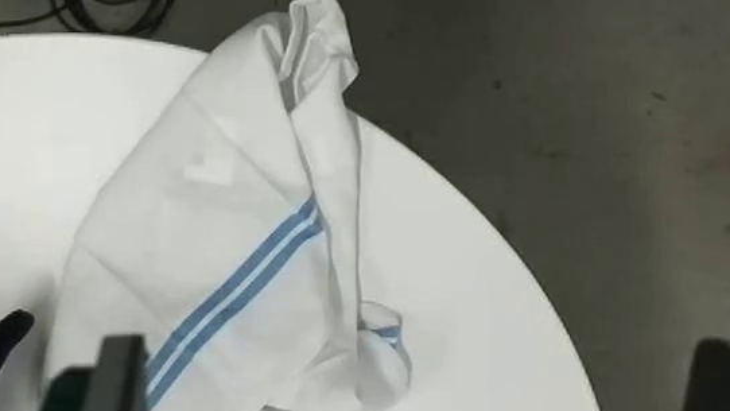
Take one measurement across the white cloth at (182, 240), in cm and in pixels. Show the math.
Physical span ≈ 23.2 cm
Edges: (68, 261), (357, 209)
Span in the image = √((357 − 68)² + (261 − 209)²) = 294 px
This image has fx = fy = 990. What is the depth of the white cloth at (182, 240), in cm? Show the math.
Distance from the camera = focal length × physical span ÷ span in the image = 990 × 23.2 ÷ 294 = 78.1 cm
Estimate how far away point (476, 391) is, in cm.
79.7
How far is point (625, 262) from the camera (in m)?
1.560
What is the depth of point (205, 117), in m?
0.738
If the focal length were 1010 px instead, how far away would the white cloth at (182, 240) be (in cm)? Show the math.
Distance from the camera = focal length × physical span ÷ span in the image = 1010 × 23.2 ÷ 294 = 79.7 cm
